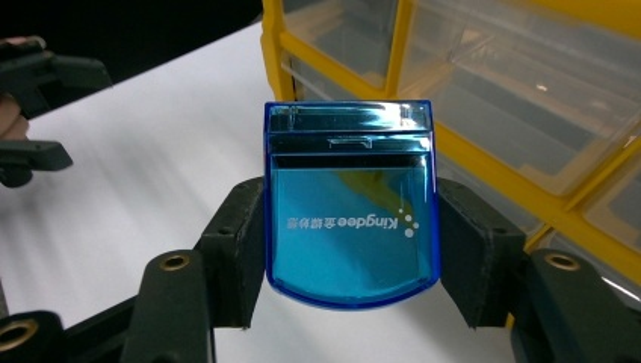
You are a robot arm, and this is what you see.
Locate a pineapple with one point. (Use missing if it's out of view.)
missing
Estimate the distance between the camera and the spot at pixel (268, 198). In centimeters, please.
The depth is 8.8 cm.
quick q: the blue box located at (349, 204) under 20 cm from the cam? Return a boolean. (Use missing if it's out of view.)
true
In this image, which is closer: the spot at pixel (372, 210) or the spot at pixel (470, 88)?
The spot at pixel (372, 210), by the look of it.
